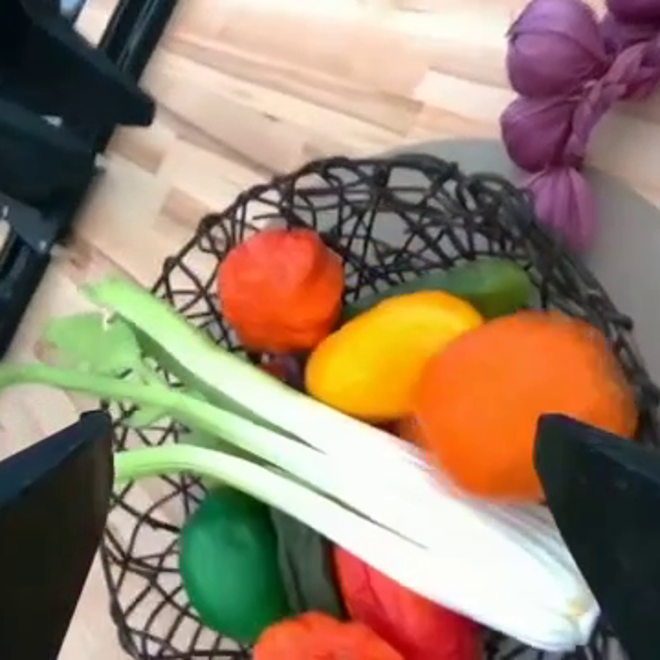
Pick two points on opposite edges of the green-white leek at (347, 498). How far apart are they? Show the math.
Real span ≈ 29.5 cm
Endpoints: (52, 342), (590, 626)
Span in pixels = √((590 − 52)² + (626 − 342)²) = 608 px
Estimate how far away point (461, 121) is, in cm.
39.7
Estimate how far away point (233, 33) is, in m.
0.555
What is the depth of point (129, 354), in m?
0.333
